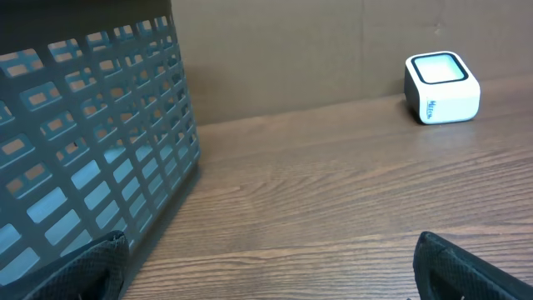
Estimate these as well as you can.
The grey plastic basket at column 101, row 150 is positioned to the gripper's left.
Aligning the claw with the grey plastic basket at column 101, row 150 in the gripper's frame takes 15 centimetres to the left and 3 centimetres down.
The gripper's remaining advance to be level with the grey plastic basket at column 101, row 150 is 14 centimetres.
